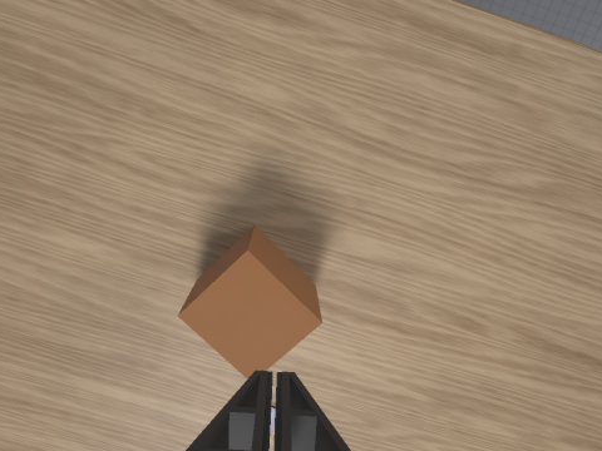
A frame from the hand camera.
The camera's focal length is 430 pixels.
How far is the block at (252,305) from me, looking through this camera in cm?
around 21 centimetres
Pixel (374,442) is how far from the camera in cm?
around 28 centimetres
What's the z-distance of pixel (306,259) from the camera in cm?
around 25 centimetres
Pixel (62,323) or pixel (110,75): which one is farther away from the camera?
pixel (62,323)
